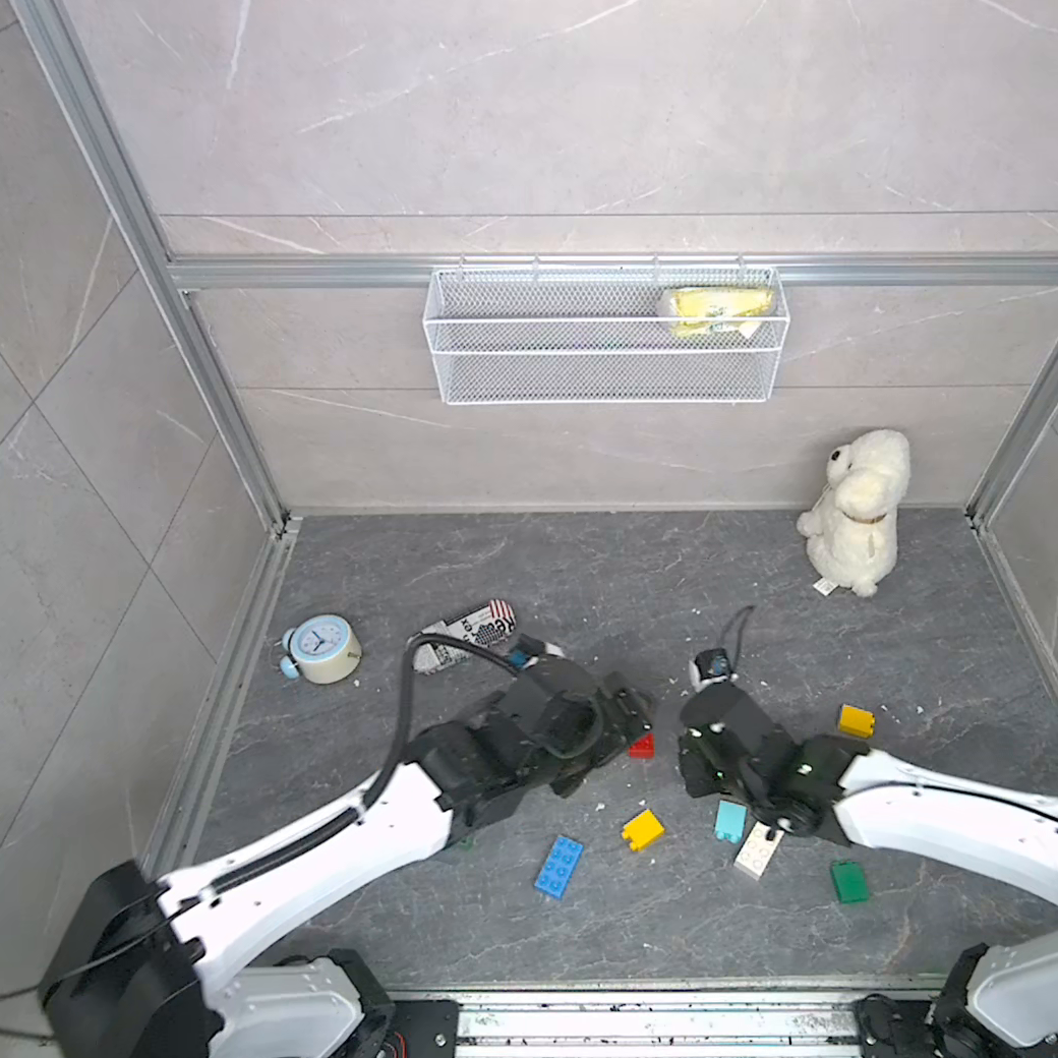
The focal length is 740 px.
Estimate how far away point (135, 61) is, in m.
0.774
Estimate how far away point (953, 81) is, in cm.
79.2
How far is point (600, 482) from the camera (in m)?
1.225
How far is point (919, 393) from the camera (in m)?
1.092
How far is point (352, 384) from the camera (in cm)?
108.1
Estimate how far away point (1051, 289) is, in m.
0.980
